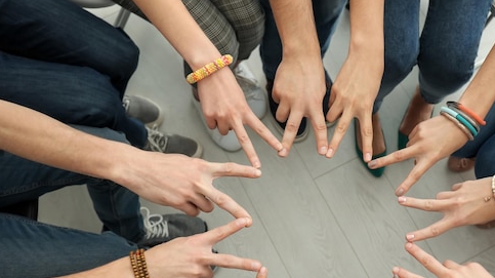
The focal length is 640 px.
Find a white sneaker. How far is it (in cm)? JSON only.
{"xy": [251, 89], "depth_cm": 142.9}
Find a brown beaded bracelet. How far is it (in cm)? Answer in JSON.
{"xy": [140, 272], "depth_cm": 100.6}
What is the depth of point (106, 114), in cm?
112.2
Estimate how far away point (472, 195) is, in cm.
107.4
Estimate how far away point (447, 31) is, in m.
1.156
